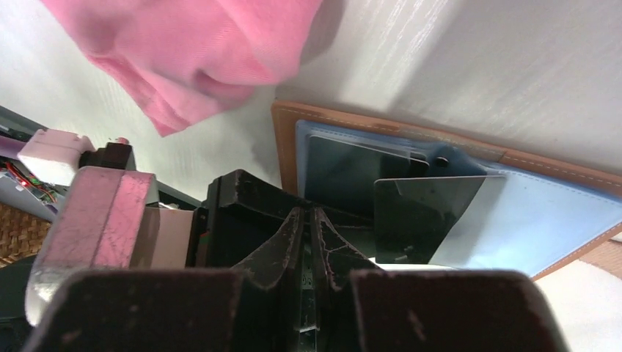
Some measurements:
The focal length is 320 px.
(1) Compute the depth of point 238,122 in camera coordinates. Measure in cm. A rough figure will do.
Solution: 18 cm
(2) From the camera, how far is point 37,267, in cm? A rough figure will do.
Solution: 9 cm
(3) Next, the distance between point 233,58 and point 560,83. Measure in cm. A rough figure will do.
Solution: 12 cm
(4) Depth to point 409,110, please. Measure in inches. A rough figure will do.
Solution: 5 in
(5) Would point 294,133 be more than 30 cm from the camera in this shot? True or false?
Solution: false
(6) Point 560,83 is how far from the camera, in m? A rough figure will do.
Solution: 0.10 m
